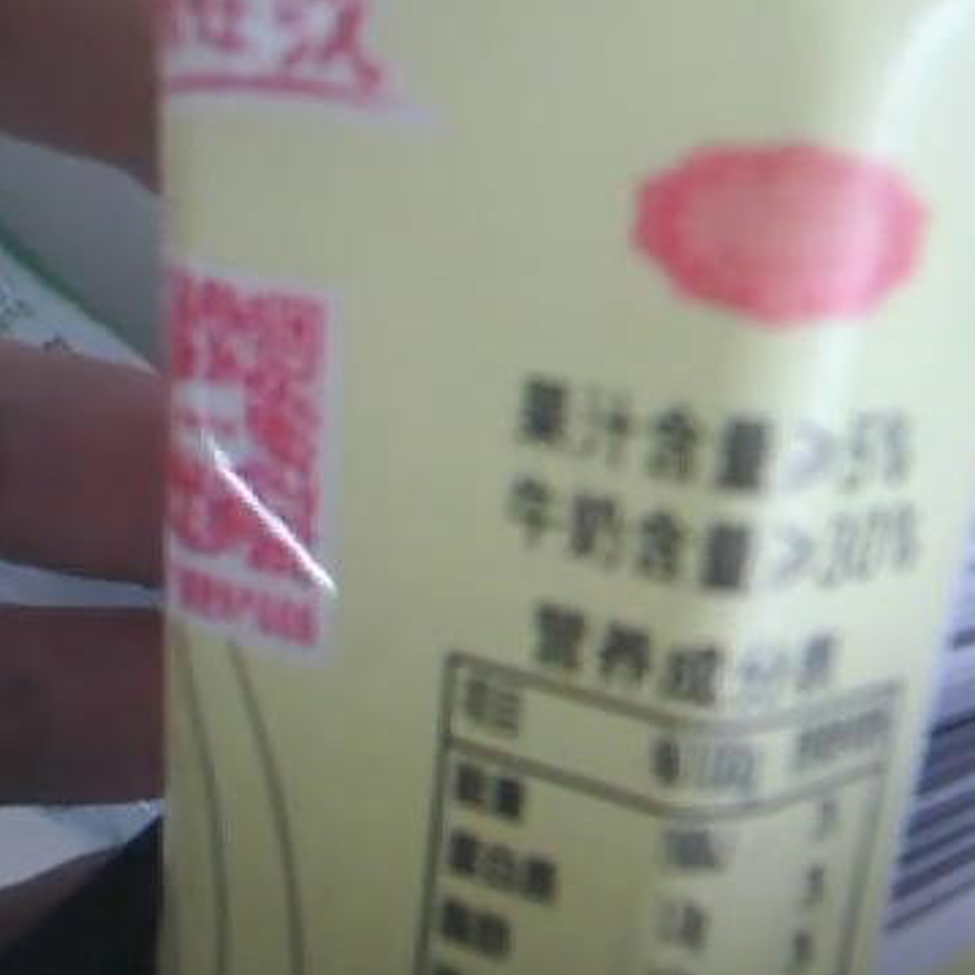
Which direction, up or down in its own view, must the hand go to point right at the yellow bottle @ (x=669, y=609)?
up
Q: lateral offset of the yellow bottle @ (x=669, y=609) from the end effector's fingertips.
0.2 inches right
